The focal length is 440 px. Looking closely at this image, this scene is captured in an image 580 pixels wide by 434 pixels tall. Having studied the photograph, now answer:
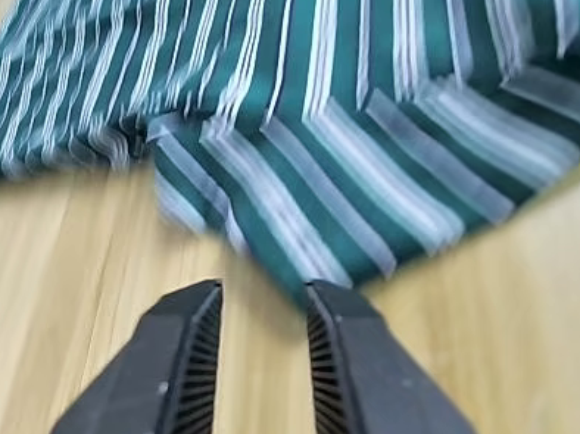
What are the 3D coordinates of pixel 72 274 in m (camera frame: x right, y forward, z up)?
(-0.104, 0.205, -0.027)

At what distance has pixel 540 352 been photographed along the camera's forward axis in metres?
0.128

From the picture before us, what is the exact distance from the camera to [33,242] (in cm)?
22.4

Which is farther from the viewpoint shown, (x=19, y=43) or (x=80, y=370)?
(x=19, y=43)

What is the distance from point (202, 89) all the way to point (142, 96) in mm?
44

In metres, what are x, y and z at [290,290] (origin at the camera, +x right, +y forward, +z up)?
(0.000, 0.154, -0.026)

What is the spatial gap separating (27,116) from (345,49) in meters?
0.207

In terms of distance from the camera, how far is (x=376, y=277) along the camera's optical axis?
152mm

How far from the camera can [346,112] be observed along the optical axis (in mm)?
185

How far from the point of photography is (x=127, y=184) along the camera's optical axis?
22.2 cm

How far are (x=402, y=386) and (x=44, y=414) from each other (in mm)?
172

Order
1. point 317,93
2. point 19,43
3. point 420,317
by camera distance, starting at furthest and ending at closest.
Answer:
point 19,43, point 317,93, point 420,317

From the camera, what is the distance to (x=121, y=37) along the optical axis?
0.283 meters

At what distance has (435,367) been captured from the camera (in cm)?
13.5

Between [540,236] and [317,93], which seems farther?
[317,93]

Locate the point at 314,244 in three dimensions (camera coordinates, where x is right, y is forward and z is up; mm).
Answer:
(8, 159, -10)

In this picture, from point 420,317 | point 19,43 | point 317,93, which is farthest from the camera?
point 19,43

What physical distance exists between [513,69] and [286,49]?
0.317 feet

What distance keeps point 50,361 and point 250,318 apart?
9.8 cm

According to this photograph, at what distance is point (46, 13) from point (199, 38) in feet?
0.611

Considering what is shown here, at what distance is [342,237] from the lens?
0.158m

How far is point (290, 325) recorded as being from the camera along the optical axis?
6.04 inches

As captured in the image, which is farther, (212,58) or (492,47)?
(212,58)
